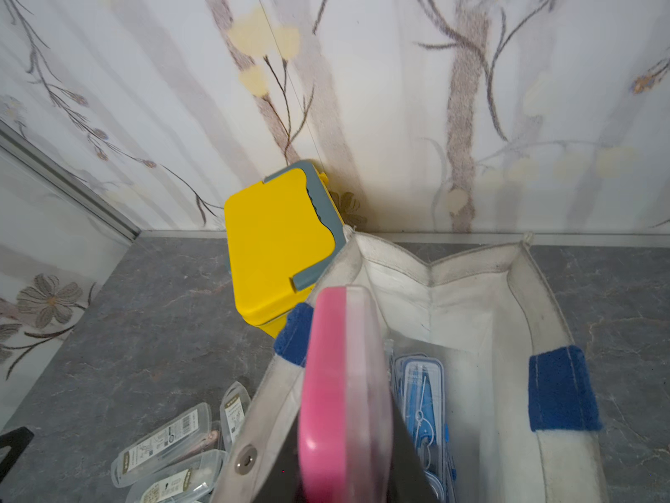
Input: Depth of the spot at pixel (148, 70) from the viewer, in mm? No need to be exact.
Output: 400 mm
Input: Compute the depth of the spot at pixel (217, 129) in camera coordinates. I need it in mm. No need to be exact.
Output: 449 mm
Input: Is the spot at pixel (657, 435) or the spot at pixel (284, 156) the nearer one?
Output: the spot at pixel (657, 435)
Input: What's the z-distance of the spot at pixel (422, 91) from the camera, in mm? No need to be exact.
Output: 318 mm
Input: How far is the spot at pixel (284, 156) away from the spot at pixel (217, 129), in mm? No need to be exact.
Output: 113 mm
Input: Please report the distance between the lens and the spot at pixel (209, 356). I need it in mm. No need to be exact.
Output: 500 mm
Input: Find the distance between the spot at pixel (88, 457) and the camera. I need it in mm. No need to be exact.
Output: 473 mm
